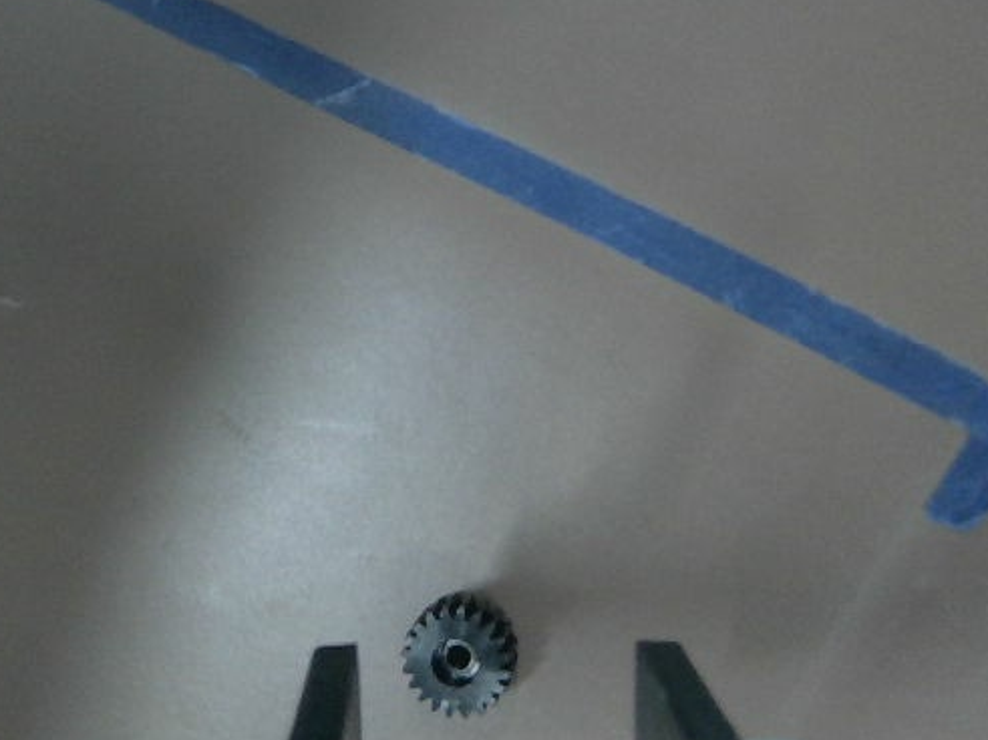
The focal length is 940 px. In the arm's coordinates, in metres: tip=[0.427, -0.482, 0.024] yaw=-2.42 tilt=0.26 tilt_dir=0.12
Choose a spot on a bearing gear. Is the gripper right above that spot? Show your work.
Bearing gear: pixel (459, 646)
Spot straight below the gripper: (512, 658)
Error right in the image ~ -0.010 m
Error up in the image ~ 0.002 m
Image right, in the arm's axes = (cos(yaw), sin(yaw)) = (cos(-2.42), sin(-2.42)) = (-0.751, -0.661)
Image up, in the arm's axes = (-sin(yaw), cos(yaw)) = (0.661, -0.751)
Move = error right * image right + error up * image up = -0.010 * (-0.751, -0.661) + 0.002 * (0.661, -0.751) = (0.009, 0.005) m
Target = tip + move = (0.427, -0.482) + (0.009, 0.005) = (0.436, -0.477) m
Distance to move = sqrt(0.009**2 + 0.005**2) = 0.010 m
Lined up (within 0.02 m)? 0.010 < 0.02, so yes
